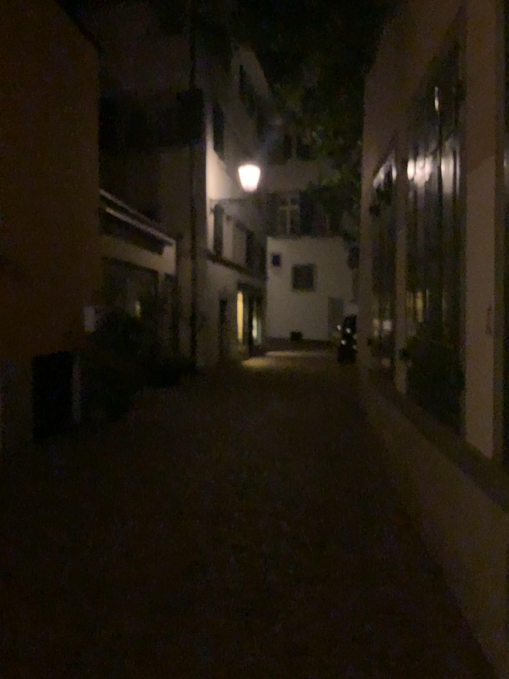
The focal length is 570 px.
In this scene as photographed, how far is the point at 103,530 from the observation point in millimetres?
3969

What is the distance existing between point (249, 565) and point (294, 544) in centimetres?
42

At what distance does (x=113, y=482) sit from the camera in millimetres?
4973

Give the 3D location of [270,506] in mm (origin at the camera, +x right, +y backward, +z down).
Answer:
(132, -4469, 1358)

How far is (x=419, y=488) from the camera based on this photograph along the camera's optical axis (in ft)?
13.2

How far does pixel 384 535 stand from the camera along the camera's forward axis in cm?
384

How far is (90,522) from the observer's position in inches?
161

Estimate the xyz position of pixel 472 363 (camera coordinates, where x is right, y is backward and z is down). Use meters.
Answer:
(1.08, -2.83, 0.15)

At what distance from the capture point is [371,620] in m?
2.82

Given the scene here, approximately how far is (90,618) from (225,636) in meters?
0.72

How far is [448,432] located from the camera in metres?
3.16

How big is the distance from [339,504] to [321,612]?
165cm

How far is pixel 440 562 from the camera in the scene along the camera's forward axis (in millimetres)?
3305

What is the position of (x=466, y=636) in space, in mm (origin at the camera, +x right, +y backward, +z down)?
(983, -2648, 1404)

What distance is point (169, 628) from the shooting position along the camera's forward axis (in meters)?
2.79
